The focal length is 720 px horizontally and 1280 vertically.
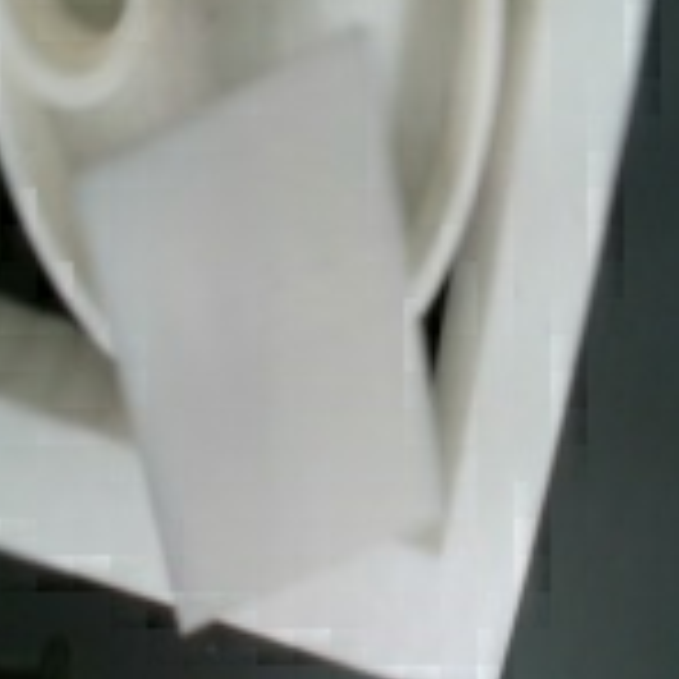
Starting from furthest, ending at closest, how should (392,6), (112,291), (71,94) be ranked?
(392,6)
(71,94)
(112,291)

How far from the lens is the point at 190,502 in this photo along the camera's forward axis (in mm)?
90

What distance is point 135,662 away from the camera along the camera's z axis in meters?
0.20

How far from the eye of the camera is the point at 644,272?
185 millimetres

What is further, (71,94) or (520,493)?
(520,493)

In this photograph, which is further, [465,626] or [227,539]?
[465,626]

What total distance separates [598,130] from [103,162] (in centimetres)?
10.3

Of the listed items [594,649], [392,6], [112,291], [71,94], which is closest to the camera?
[112,291]

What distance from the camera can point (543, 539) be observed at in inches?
7.86

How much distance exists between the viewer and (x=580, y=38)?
0.14 meters

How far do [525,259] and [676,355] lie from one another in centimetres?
6.5

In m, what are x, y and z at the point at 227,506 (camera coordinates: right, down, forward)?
(-0.014, 0.012, 0.090)

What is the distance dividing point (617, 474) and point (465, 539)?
5.7cm

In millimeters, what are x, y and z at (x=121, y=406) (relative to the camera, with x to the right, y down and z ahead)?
(-48, 8, 159)

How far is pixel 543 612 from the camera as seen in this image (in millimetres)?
205

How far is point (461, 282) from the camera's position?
169mm

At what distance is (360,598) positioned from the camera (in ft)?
0.54

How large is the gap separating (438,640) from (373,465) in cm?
8.7

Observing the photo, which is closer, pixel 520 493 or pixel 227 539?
pixel 227 539

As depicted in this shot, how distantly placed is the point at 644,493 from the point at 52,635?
6.36 inches

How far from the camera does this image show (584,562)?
0.20 m

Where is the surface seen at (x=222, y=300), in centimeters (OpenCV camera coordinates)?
(-1.4, -0.3, 8.5)

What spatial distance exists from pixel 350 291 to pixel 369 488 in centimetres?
1.5
